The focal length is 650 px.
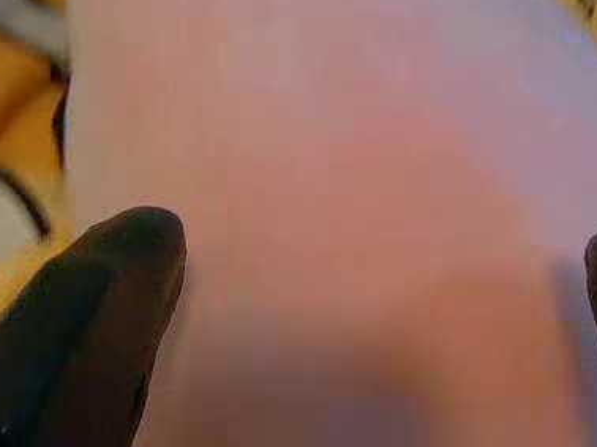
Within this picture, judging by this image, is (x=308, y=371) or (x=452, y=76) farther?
(x=452, y=76)

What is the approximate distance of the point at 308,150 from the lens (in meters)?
0.143

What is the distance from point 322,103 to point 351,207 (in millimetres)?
33

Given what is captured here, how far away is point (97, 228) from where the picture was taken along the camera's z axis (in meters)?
0.096

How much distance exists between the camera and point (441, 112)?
0.151 meters

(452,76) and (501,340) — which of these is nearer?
(501,340)

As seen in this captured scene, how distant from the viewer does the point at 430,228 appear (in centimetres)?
12.7

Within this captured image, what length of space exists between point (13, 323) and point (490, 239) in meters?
0.086

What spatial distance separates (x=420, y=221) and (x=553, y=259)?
2.6 centimetres

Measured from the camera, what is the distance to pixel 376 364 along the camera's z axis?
110mm

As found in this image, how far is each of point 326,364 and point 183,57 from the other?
9.8 centimetres

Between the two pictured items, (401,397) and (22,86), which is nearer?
(401,397)

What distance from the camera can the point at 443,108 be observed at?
15.2 cm

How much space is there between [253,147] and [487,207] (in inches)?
2.07

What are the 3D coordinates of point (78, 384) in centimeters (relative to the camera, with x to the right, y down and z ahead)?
(-2.3, 1.7, 7.0)

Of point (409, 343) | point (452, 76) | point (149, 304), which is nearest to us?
point (149, 304)

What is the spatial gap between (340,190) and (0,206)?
0.159m

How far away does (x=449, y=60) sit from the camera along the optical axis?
0.169 m

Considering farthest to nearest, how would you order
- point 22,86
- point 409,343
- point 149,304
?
point 22,86 → point 409,343 → point 149,304

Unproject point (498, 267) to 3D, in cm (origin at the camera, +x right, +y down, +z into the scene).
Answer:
(3.7, 0.8, 12.0)

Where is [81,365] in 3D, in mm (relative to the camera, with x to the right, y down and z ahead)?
(-23, 15, 71)

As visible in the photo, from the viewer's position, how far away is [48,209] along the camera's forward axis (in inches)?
9.73

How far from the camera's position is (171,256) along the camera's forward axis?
0.104 meters
